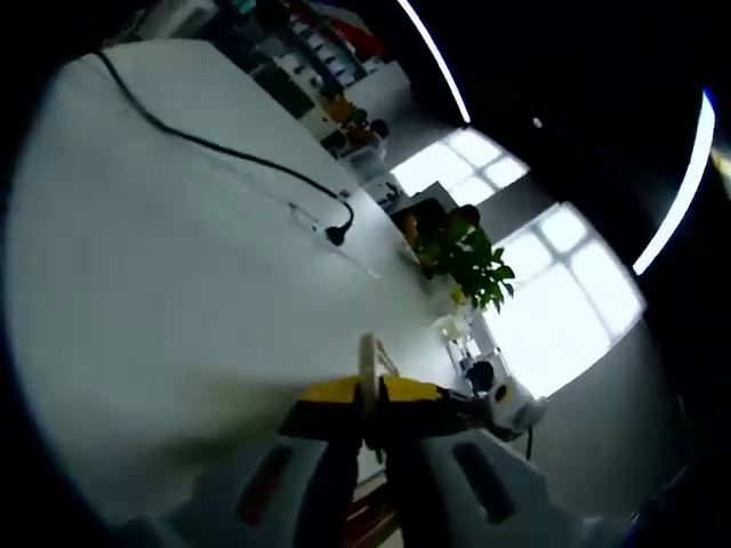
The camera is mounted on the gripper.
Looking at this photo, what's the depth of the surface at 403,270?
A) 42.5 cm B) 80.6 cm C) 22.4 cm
B)
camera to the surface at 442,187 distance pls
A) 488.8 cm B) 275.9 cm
B)
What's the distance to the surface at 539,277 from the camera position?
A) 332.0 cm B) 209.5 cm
B)
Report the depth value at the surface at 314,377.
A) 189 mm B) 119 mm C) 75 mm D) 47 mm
A)
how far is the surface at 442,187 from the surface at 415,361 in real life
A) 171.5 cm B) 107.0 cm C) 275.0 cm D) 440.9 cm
C)
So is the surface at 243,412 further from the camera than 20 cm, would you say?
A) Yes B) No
B)
